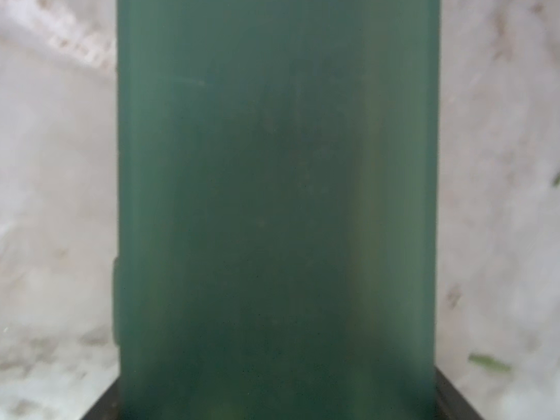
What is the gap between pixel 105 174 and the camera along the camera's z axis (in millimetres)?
97

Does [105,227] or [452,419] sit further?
[105,227]

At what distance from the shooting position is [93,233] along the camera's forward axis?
9.9 cm

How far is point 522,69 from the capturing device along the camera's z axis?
98 millimetres

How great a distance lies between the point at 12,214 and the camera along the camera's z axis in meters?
0.098

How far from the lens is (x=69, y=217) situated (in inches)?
3.88

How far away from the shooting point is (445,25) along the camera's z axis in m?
0.095

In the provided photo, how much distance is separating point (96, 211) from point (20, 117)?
3.2 cm

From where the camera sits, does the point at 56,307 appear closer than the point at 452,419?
No

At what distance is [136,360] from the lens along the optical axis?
0.072 metres

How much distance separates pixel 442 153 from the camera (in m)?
0.100

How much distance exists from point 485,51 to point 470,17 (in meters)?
0.010

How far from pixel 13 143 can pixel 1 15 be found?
3.3cm

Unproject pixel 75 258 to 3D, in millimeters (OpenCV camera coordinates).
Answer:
(-58, 12, 100)

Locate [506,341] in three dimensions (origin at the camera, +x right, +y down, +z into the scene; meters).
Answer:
(0.068, 0.036, 0.107)

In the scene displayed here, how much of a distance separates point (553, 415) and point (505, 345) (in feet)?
0.084

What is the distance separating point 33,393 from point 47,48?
0.092 metres

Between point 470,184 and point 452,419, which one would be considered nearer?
point 452,419

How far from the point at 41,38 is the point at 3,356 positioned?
0.084 metres

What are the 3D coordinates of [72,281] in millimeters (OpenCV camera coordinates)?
(-59, 19, 101)

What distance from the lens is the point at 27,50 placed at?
9.3cm
